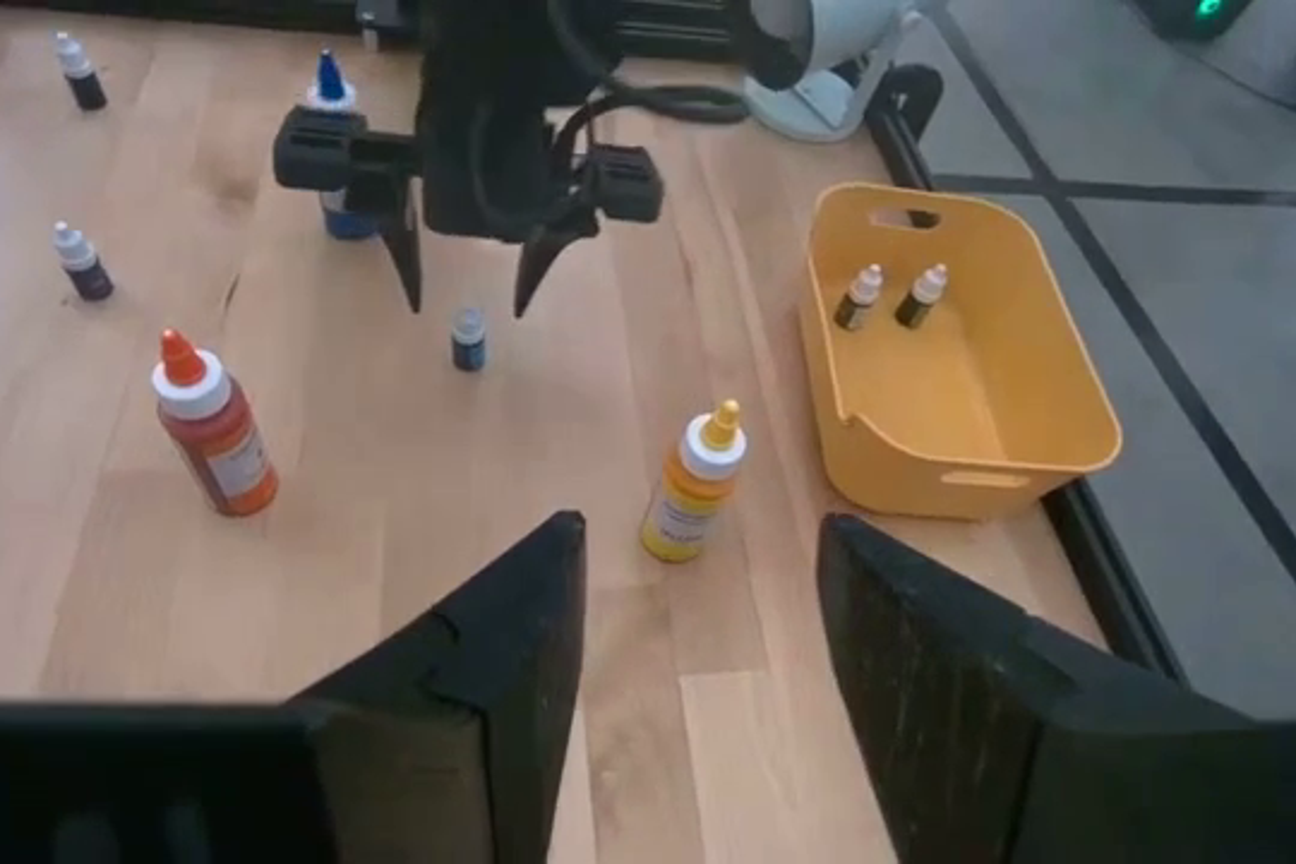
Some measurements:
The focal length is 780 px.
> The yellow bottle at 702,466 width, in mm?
33 mm
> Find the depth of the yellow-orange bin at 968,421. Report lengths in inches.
19.3 in
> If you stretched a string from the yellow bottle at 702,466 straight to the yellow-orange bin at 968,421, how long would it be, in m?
0.239 m
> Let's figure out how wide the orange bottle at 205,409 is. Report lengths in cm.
3.3 cm
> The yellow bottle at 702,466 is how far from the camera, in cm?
33.9 cm
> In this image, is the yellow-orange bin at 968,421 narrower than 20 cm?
yes
